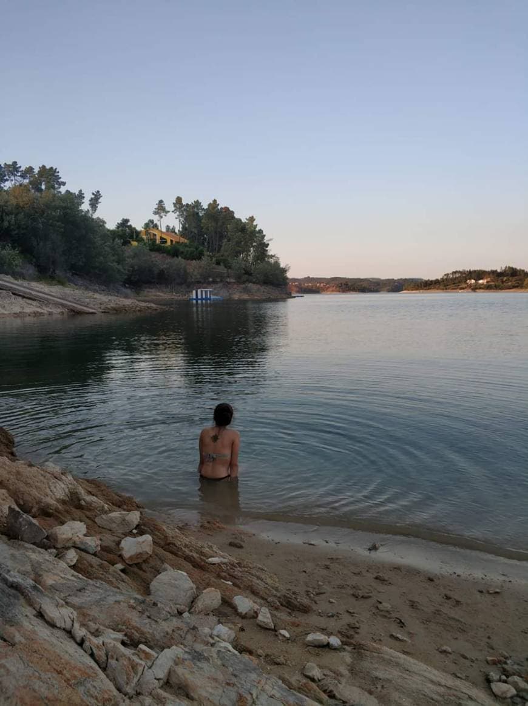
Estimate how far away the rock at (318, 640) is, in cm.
454.7
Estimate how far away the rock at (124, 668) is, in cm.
334.8
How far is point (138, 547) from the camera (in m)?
5.414
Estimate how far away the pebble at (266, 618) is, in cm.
471.5
